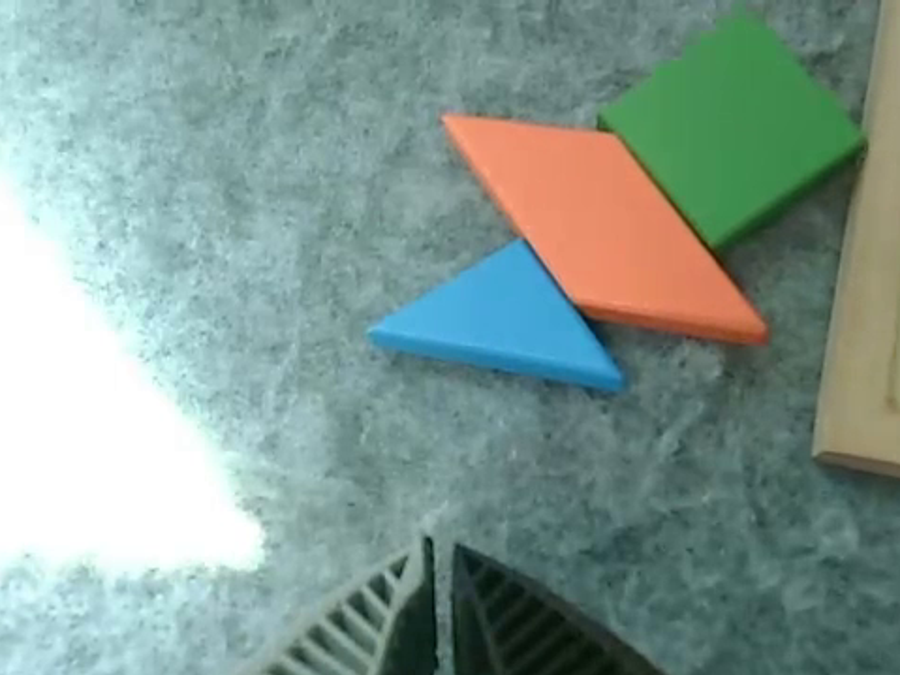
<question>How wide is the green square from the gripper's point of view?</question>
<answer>3.2 cm.</answer>
